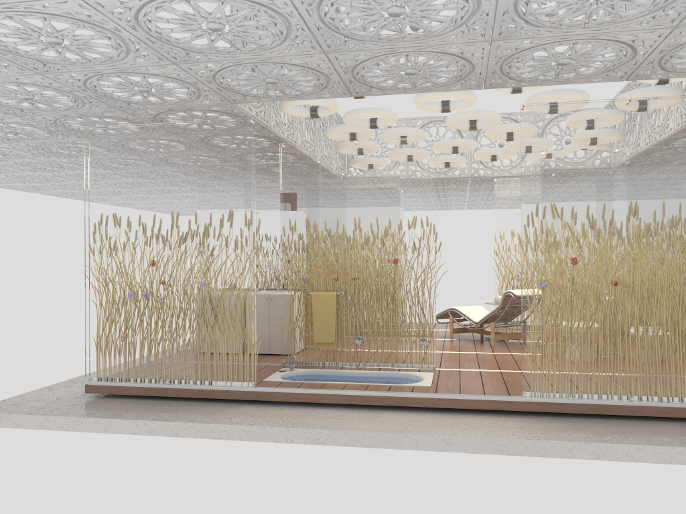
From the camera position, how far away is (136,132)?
5.97m

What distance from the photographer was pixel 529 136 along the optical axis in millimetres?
5249

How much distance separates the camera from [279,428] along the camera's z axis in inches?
196

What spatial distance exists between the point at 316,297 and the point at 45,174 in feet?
21.6

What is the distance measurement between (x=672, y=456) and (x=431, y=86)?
3566 mm

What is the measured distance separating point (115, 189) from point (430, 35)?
3.57m

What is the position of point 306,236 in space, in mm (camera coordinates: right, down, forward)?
(-425, -238, 6921)

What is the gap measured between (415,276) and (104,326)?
10.9ft

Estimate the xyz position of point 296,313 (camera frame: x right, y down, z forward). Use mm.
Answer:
(-544, 661, 6939)

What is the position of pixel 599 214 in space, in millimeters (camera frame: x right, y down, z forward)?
(2220, -368, 5133)

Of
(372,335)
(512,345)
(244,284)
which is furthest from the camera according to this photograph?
(512,345)

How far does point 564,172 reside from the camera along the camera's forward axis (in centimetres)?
519

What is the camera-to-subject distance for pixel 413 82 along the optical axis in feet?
17.3

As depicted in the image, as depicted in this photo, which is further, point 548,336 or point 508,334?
point 508,334

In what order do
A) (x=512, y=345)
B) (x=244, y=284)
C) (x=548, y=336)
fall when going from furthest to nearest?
(x=512, y=345) → (x=244, y=284) → (x=548, y=336)

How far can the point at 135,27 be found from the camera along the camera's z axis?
3964 mm

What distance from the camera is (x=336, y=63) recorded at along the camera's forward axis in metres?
4.70

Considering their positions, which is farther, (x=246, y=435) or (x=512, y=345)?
(x=512, y=345)

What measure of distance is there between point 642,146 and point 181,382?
15.6 ft

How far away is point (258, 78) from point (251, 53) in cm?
63

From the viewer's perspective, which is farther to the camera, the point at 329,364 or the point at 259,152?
the point at 259,152

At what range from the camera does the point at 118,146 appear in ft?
19.7

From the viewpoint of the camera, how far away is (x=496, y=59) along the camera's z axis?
182 inches
